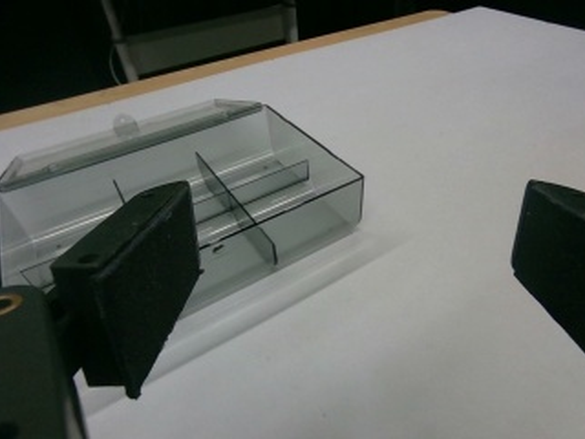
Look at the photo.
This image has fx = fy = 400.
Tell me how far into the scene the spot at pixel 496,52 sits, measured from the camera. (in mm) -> 483
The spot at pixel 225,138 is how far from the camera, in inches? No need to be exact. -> 12
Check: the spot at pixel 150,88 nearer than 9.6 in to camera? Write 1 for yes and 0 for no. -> 0
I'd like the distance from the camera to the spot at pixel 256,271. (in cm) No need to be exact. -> 23
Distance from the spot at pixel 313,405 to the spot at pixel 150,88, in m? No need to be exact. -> 0.46
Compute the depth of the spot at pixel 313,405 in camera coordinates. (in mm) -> 172
